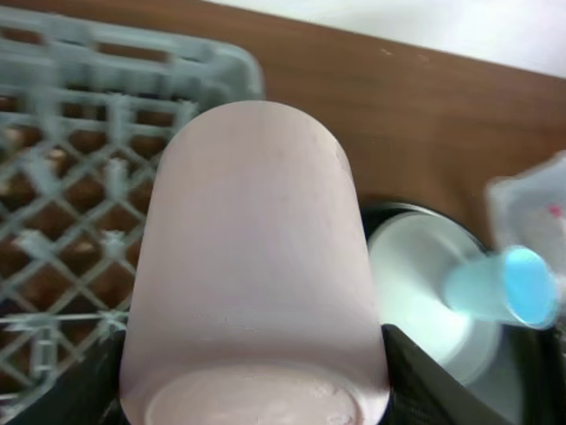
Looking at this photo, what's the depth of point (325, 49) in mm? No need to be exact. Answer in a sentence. Its depth is about 497 mm.
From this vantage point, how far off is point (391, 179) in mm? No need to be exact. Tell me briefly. About 485 mm.
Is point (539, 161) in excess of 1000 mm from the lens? no
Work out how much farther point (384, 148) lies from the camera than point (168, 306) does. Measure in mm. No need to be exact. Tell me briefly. Estimated 419 mm.
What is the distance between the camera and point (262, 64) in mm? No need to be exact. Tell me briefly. Estimated at 455 mm.
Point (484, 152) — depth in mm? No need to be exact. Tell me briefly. Roughly 560 mm.
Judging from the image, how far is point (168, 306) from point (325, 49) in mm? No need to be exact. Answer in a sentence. My estimate is 486 mm.
